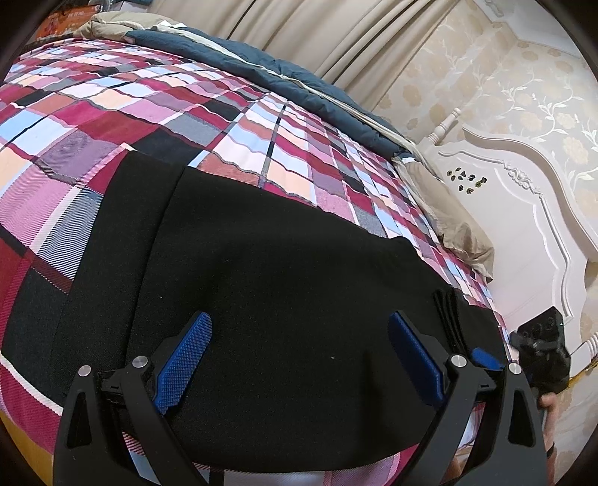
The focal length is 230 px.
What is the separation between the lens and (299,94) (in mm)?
668

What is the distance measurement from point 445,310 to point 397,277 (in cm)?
8.9

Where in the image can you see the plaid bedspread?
[112,111]

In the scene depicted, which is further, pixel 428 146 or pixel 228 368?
pixel 428 146

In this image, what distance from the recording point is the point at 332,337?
129 mm

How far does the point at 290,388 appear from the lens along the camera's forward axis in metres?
0.097

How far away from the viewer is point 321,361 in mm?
115

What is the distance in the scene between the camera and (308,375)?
10.7 cm

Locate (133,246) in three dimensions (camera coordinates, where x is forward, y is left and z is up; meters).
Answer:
(0.094, 0.084, 0.001)

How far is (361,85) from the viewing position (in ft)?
4.101

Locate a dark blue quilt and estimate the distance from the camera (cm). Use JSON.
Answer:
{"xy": [259, 74], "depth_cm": 59.0}

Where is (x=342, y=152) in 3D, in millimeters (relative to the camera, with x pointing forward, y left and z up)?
(540, -111, 248)

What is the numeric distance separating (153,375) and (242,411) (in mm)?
44

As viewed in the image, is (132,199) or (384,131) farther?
(384,131)

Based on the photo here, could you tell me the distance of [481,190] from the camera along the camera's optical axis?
0.825m

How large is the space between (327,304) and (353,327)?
0.025m

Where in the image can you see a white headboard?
(523, 231)

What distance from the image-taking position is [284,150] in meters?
0.329

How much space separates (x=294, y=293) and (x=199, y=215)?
72 millimetres

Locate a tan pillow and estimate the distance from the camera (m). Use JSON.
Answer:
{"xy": [448, 221], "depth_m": 0.563}

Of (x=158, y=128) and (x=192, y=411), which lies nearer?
(x=192, y=411)
